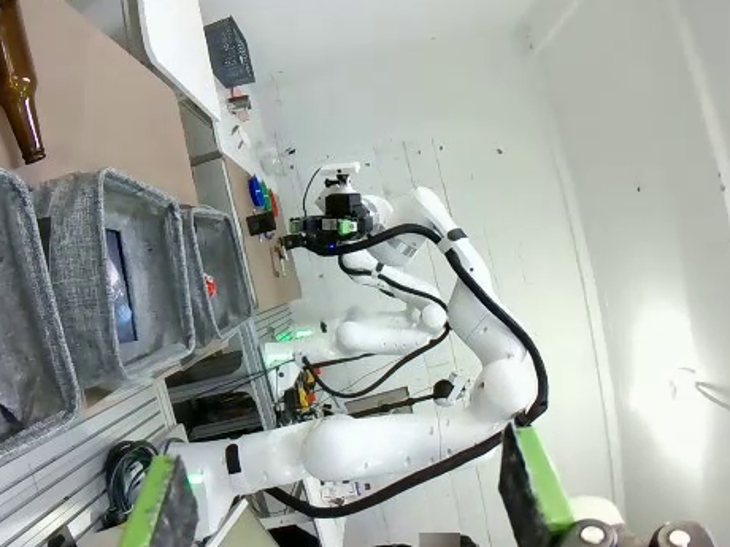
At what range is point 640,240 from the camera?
2.861 metres

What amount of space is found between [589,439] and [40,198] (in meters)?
3.907

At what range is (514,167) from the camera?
347.5 cm

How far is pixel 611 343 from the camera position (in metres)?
3.480

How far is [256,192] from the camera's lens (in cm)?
239.9

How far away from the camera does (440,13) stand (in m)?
3.031

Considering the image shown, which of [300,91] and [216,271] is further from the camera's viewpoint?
[300,91]

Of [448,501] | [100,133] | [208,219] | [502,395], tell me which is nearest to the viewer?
[100,133]

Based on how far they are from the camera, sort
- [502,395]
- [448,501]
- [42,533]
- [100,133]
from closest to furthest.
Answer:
[42,533]
[100,133]
[502,395]
[448,501]

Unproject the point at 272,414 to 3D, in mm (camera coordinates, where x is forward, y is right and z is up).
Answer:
(2156, -355, -544)

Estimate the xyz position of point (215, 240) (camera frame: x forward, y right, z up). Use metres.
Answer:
(1.150, -0.305, 0.070)

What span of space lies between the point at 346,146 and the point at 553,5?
1503 mm

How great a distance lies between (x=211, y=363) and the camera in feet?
7.177

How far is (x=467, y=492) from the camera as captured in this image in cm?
322.9

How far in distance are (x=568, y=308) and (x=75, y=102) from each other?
11.063 ft

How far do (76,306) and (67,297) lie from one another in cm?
1.4

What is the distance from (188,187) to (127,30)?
388 millimetres

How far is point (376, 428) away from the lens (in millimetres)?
998

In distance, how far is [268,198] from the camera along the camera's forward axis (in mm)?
2647

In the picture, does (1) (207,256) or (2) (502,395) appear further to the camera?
(1) (207,256)

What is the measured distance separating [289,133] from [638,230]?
208.5 centimetres

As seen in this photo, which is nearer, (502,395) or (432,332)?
(502,395)

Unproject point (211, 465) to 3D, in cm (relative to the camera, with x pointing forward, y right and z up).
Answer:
(99.7, -28.0, -35.4)
